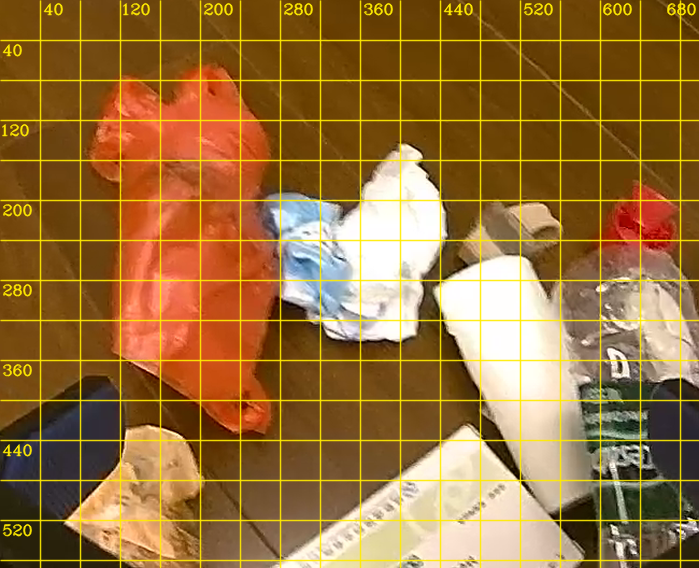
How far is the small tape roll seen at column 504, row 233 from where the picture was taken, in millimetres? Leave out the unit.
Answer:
340
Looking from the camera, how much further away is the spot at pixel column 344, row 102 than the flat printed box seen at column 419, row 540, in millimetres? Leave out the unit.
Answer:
107
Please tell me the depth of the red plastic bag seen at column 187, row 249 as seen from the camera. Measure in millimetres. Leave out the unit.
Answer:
266
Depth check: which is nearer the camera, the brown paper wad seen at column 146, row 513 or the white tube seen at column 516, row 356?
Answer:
brown paper wad
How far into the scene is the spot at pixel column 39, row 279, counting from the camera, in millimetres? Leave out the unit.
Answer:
312
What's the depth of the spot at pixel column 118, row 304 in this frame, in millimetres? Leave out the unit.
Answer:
259
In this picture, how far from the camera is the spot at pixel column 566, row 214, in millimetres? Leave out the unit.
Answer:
374
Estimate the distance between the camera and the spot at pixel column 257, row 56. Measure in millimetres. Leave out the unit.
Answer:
388
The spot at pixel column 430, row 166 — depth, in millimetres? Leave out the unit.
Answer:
372
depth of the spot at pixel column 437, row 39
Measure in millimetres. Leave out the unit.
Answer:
416
